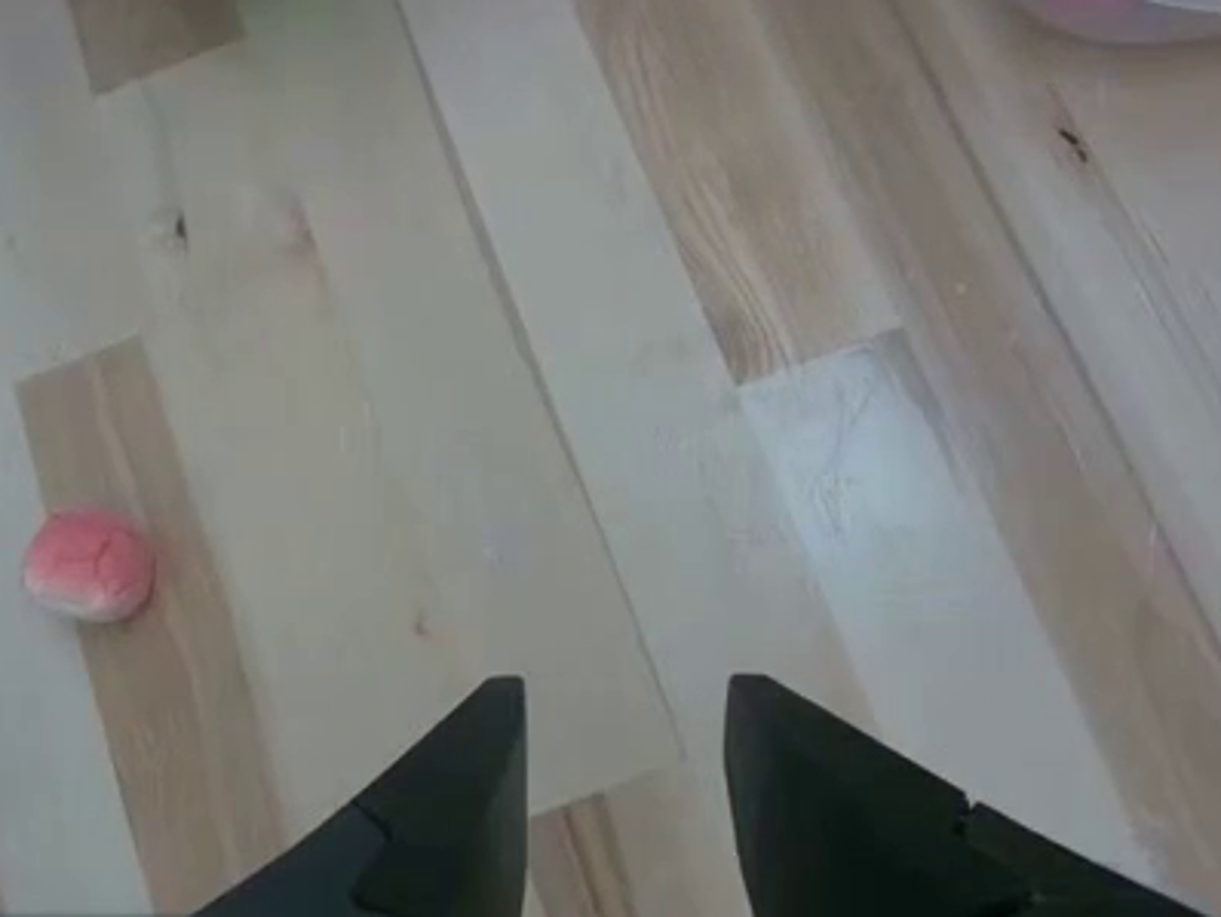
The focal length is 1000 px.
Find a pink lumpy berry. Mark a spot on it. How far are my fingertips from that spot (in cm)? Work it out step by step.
Where the fingertips would meet: pixel (630, 713), depth ≈ 10.9 cm
Pink lumpy berry: pixel (90, 562), depth ≈ 23.5 cm
Ahead = object depth - fingertip depth = 23.5 - 10.9 = 12.6 cm
Right of the fingertips ≈ -11.5 cm
Down from the fingertips ≈ -1.4 cm
Straight-line distance = √(ahead² + right² + down²) = √(12.6² + (-11.5)² + (-1.4)²) = 17.1 cm
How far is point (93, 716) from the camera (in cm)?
24.9
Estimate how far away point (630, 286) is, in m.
0.255
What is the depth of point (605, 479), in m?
0.247
